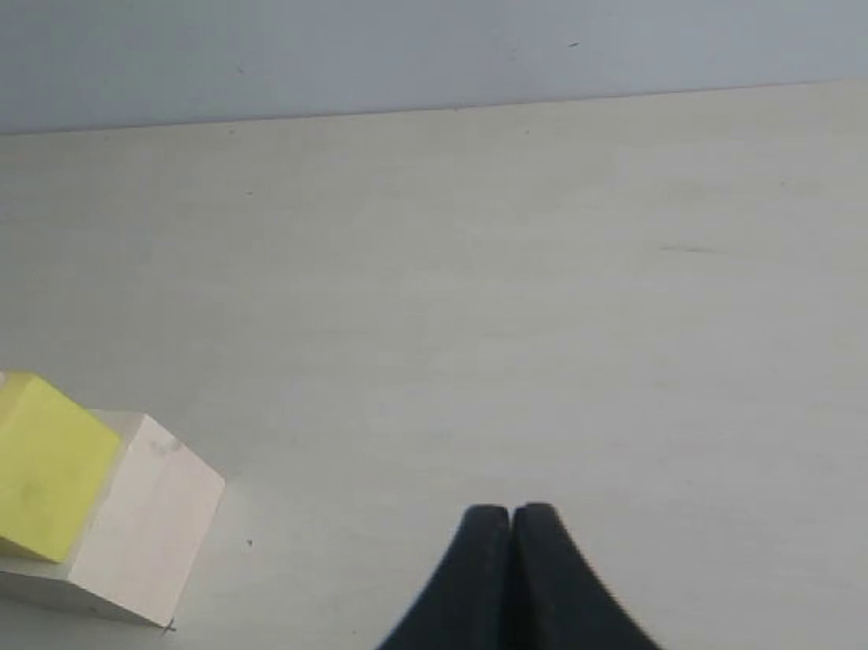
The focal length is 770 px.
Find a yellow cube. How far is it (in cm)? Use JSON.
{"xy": [57, 452], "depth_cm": 32.6}
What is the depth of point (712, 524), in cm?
37.1
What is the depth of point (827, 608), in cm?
34.1
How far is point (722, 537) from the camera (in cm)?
36.7
